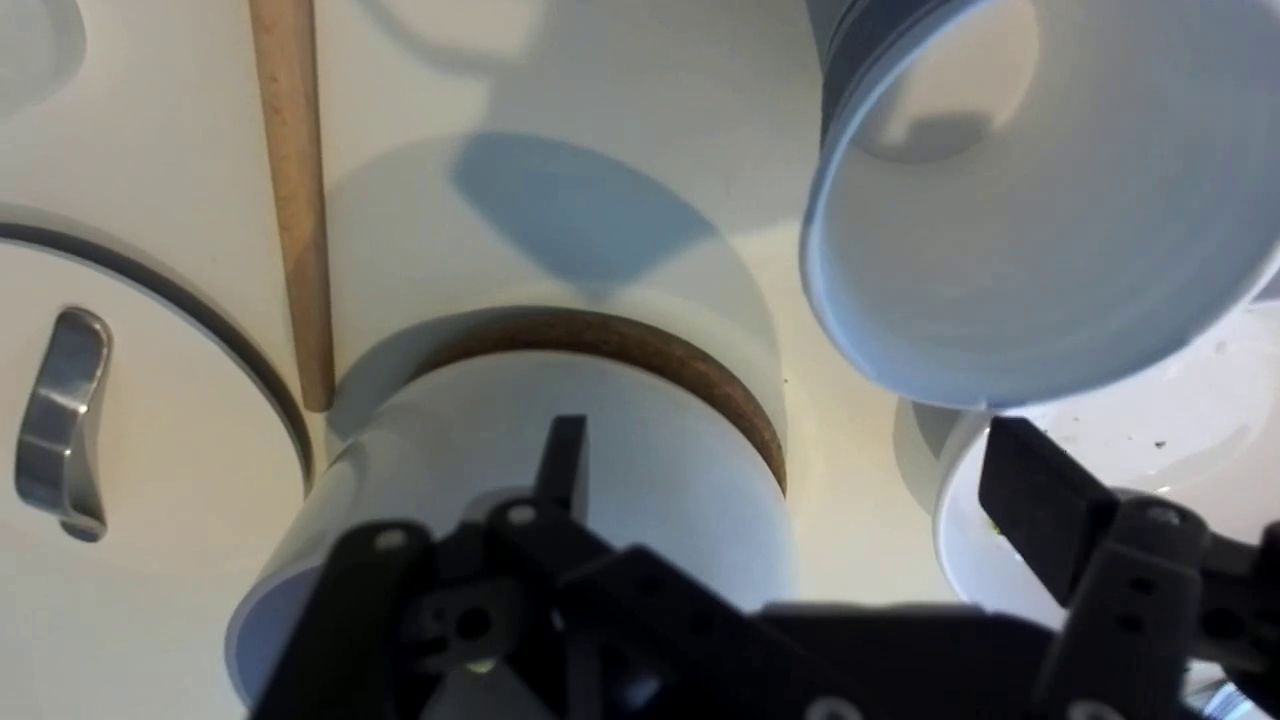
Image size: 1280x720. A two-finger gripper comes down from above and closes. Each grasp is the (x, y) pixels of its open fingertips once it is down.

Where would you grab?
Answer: [[3, 410], [136, 463]]

